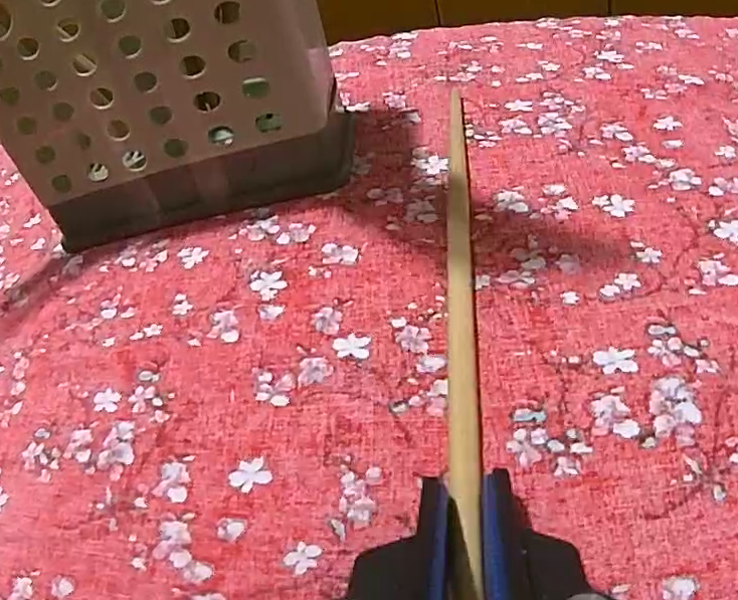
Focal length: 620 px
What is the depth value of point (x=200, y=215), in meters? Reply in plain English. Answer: In camera coordinates, point (x=200, y=215) has a depth of 0.233 m.
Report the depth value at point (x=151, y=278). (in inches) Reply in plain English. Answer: The distance between the lens and point (x=151, y=278) is 8.5 in.
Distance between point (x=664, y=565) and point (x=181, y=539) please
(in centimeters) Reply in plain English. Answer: As the crow flies, point (x=664, y=565) to point (x=181, y=539) is 11.1 cm.
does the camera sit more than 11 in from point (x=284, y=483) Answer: no
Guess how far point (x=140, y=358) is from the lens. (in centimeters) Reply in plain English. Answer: The camera is separated from point (x=140, y=358) by 18.7 cm.
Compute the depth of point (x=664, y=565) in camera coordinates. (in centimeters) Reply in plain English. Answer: In this image, the depth of point (x=664, y=565) is roughly 10.6 cm.
